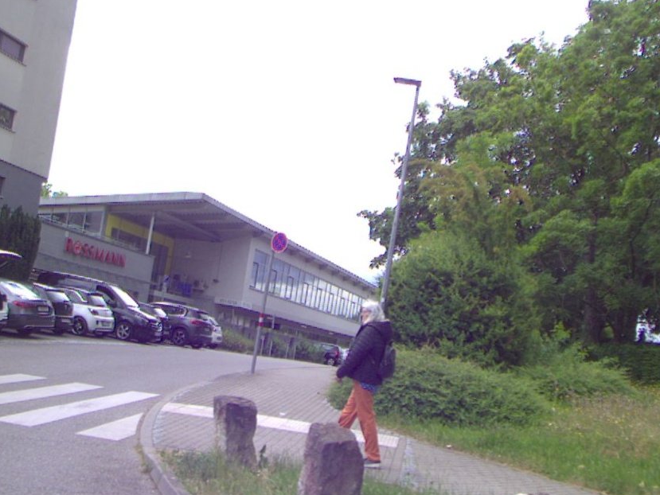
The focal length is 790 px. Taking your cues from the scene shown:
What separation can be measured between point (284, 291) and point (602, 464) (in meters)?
50.0

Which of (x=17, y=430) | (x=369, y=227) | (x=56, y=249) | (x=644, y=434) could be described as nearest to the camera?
(x=17, y=430)

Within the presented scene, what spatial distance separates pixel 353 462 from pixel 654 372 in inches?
870

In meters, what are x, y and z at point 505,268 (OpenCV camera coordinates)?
(3.53, 0.44, 16.46)

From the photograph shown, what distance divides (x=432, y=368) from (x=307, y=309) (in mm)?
51007

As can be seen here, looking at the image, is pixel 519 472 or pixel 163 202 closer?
pixel 519 472

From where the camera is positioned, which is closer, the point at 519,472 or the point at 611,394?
the point at 519,472

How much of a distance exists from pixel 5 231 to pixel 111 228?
19.2m

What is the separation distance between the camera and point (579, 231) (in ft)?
79.3

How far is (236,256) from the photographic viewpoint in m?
51.9

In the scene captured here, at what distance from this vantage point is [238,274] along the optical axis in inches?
2033

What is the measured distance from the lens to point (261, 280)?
54708 millimetres

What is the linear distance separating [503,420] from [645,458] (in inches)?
97.5

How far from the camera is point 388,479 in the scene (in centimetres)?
746

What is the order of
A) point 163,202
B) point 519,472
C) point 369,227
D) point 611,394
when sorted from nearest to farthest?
point 519,472
point 611,394
point 369,227
point 163,202

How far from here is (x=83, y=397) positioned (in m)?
10.6

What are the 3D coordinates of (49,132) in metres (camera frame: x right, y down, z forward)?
(-12.49, -4.91, 34.63)

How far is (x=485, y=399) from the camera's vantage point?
12.6 meters

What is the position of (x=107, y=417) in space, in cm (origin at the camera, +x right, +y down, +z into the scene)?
(-269, 198, 918)

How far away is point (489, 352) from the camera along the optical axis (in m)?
15.5

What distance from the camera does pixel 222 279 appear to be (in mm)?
51957

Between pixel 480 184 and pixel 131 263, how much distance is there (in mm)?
27088

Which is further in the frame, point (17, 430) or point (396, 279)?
point (396, 279)
